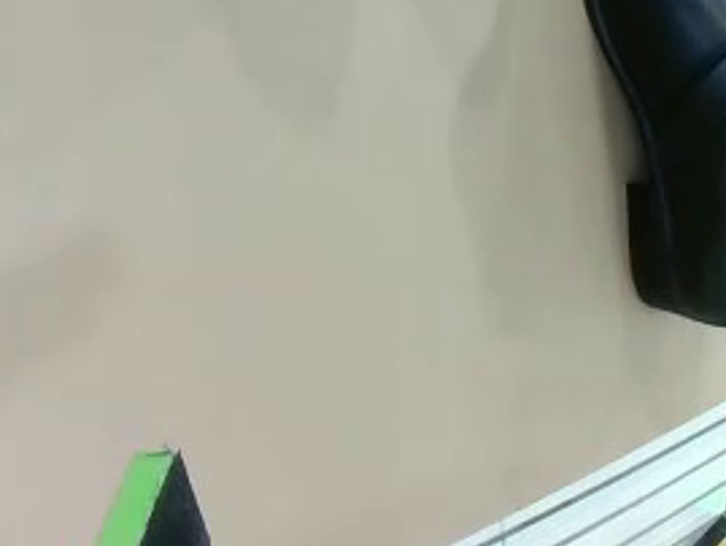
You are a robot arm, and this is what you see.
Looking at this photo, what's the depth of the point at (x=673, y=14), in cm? Approximately 43.2 cm.
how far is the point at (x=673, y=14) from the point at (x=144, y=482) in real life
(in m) Approximately 0.374 m.
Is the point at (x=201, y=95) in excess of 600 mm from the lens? No.
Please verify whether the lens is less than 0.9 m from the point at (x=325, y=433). Yes.
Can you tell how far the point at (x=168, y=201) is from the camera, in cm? Approximately 35.0 cm.
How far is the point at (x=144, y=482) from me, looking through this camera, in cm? Approximately 13.8 cm.
